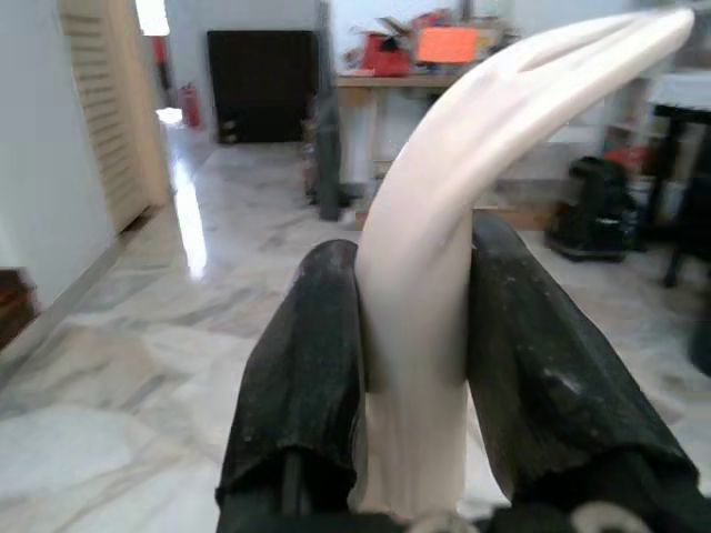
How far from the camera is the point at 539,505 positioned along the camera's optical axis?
0.072 meters

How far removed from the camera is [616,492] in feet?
0.254

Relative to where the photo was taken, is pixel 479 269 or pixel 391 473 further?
pixel 391 473

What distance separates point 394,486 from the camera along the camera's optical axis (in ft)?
0.313

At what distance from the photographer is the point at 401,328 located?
0.242 feet

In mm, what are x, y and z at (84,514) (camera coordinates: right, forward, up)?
(-520, 867, -486)

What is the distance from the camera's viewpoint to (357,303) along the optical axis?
0.243ft

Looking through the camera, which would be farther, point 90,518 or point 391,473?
point 90,518

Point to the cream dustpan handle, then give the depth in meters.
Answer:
(439, 212), 0.065 meters

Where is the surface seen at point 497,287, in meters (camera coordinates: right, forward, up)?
(0.021, 0.067, -0.004)

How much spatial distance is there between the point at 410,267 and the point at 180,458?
1067 millimetres

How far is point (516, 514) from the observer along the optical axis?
3.21 inches

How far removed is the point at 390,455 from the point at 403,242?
48mm

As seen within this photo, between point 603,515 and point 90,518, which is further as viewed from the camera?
point 90,518

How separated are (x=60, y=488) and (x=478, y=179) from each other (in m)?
1.149

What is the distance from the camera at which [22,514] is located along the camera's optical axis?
0.872 m

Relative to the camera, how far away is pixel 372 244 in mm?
72

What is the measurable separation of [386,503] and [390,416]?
0.027 meters
